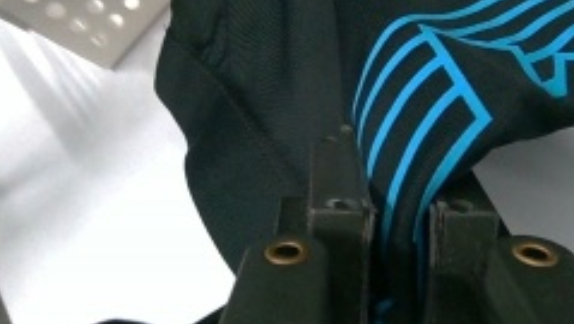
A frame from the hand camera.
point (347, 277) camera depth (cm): 7.7
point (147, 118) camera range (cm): 30.8
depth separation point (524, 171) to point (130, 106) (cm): 12.5
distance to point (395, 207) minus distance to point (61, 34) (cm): -21.9
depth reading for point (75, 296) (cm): 28.8
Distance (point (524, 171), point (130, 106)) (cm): 22.5
